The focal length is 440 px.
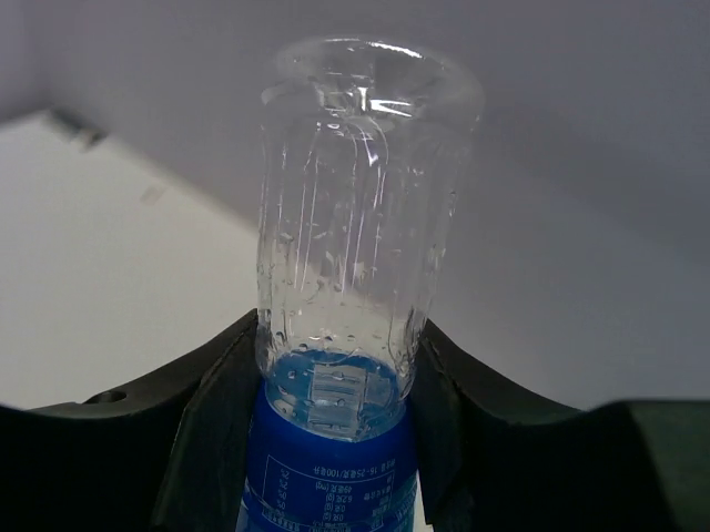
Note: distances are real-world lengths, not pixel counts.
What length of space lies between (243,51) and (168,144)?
222 mm

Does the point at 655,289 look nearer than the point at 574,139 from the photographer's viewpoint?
No

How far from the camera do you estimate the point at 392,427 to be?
108 millimetres

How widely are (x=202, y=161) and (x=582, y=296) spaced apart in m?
0.576

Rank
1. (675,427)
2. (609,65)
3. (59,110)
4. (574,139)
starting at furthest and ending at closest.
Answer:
(59,110) → (574,139) → (609,65) → (675,427)

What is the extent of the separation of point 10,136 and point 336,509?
3.054 feet

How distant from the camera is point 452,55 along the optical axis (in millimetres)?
452

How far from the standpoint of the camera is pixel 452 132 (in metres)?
0.472

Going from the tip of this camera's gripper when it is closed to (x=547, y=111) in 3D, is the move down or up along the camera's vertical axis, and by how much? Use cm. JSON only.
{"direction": "up", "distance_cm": 18.2}

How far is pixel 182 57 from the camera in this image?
591 mm

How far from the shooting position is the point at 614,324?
53.4cm

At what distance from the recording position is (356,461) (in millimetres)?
100

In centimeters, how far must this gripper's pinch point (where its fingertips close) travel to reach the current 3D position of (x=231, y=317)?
50.8

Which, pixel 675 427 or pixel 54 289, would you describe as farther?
pixel 54 289

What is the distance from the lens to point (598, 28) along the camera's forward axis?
0.390 m

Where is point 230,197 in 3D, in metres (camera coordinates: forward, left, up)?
(0.692, 0.200, 0.119)

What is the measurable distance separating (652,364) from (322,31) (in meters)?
0.571

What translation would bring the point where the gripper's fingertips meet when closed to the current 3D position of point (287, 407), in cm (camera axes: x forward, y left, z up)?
(-4.1, 1.1, -1.7)

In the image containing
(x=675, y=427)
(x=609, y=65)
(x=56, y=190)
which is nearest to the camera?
(x=675, y=427)

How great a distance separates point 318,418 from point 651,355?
57.6 centimetres

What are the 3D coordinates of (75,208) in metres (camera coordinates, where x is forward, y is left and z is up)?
(0.680, 0.442, 0.101)

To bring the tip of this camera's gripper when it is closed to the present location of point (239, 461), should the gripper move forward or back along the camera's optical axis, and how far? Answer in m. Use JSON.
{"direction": "back", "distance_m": 0.036}

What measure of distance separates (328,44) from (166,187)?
0.398 m

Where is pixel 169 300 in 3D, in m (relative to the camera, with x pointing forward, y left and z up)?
(0.613, 0.264, -0.040)

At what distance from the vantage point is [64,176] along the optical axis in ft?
2.364

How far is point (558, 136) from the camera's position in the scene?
45.1 centimetres

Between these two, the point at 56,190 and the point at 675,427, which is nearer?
the point at 675,427
